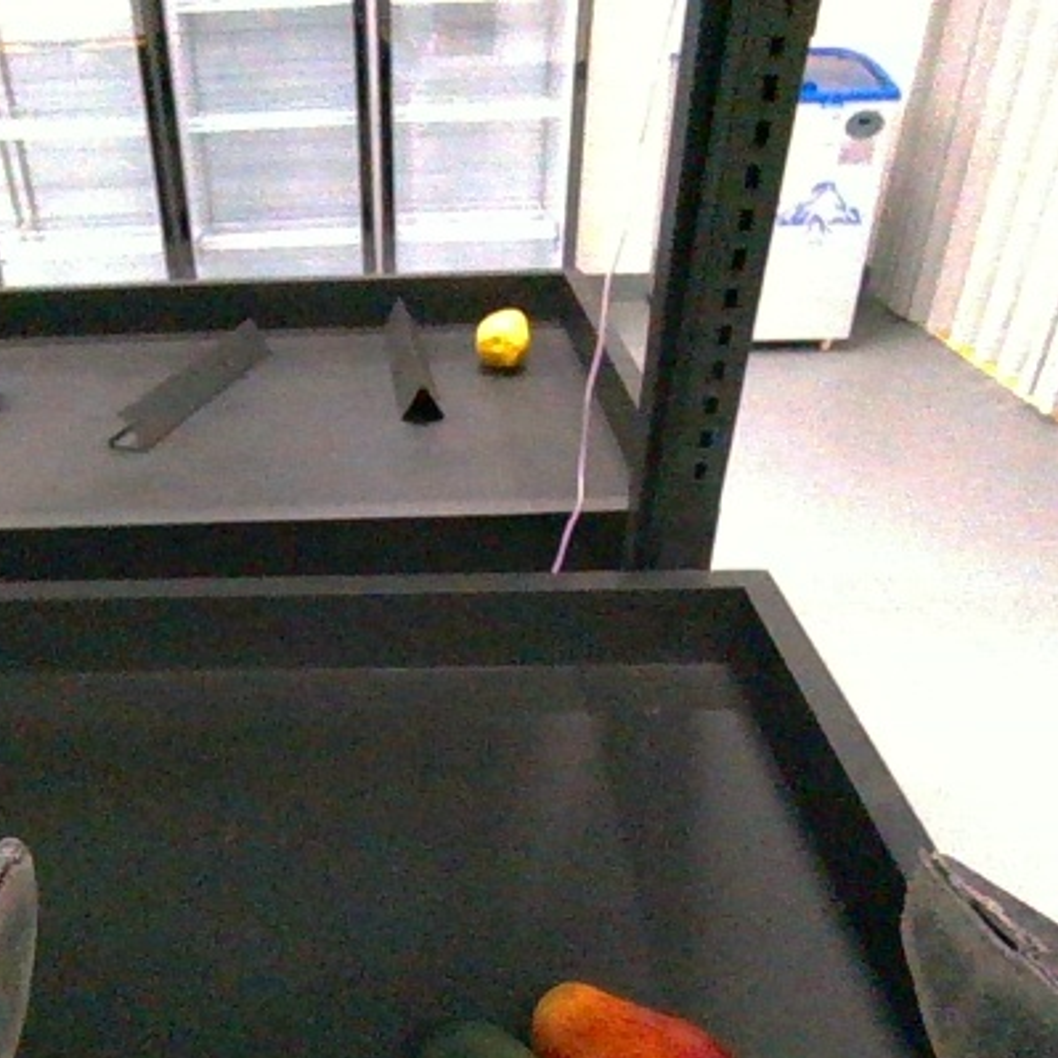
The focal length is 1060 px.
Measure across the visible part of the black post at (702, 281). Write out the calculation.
Real size ≈ 6.7 cm
Opposite edges: (656, 276), (758, 289)
Apparent size = √((758 − 656)² + (289 − 276)²) = 103 px
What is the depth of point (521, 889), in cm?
63.4
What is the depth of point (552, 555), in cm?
85.4
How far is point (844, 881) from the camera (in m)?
0.601
